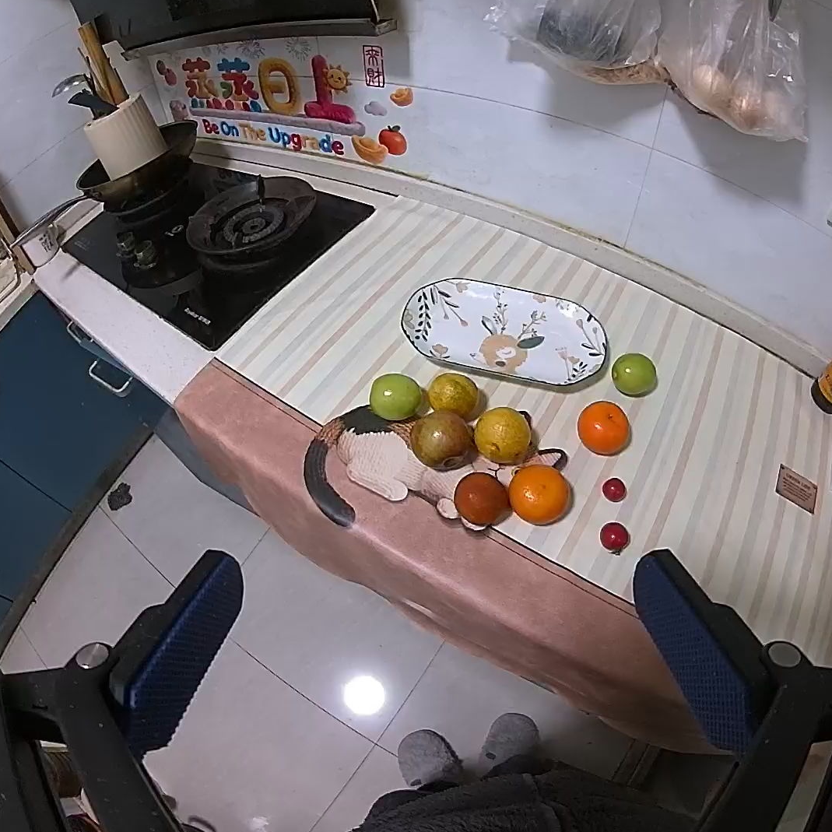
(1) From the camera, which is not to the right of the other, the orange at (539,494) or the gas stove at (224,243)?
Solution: The gas stove.
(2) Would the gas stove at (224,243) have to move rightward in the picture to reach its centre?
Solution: Yes.
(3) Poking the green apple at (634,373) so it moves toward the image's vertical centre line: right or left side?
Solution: Right.
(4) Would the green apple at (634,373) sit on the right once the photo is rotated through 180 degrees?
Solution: No.
